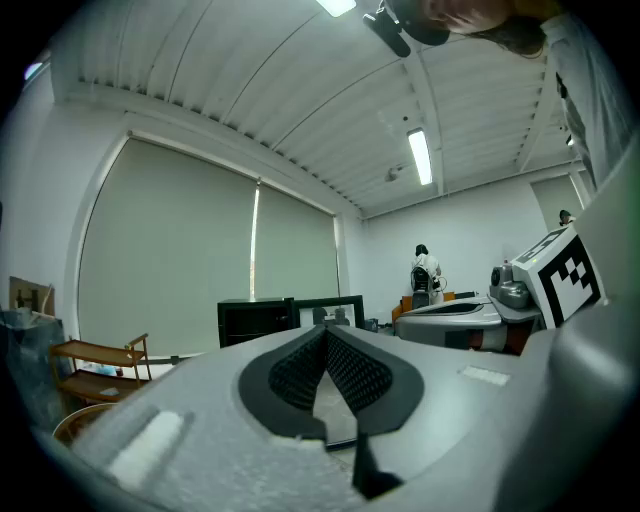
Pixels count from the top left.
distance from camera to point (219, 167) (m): 1.44
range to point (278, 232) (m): 2.01
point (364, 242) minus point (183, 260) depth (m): 2.48
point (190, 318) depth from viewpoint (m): 1.06
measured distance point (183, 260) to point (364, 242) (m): 3.41
